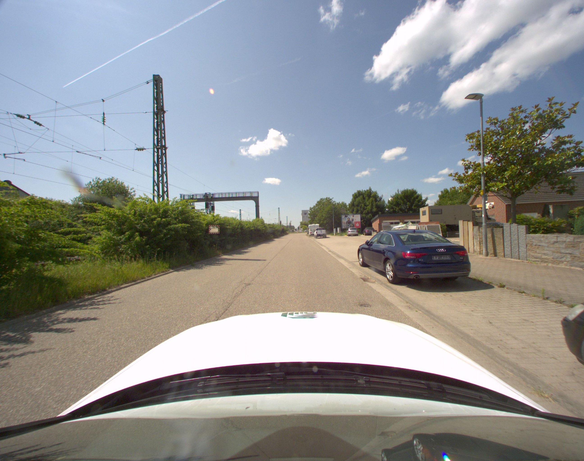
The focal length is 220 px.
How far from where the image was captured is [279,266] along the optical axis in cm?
912

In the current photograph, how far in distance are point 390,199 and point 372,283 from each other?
1798 inches

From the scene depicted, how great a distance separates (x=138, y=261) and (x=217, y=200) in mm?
39089

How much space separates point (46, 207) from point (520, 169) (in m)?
14.8

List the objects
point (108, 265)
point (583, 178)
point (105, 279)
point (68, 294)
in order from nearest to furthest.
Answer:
1. point (68, 294)
2. point (105, 279)
3. point (108, 265)
4. point (583, 178)

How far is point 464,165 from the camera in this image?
374 inches

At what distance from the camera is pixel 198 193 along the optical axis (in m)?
44.5

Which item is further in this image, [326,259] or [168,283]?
[326,259]

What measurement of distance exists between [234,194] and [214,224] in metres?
31.7

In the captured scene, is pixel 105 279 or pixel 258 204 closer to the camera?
pixel 105 279

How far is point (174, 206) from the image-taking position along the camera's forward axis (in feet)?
32.6

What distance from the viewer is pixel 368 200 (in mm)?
44299

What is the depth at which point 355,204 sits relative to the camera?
150 feet

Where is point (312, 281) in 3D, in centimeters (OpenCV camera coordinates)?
(49, 152, 639)

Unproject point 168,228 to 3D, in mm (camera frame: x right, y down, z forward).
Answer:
(-5393, -41, 9235)

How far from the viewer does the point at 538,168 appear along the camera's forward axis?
7.91 metres

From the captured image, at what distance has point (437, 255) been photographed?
17.0 feet

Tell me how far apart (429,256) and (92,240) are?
11323 mm

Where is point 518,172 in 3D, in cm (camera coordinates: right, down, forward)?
(954, -242, 939)

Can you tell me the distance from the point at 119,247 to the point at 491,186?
1422 centimetres

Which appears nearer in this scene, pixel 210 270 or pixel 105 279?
pixel 105 279

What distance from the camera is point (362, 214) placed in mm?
45159

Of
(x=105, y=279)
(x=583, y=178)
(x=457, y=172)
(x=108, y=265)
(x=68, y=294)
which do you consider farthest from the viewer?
(x=583, y=178)
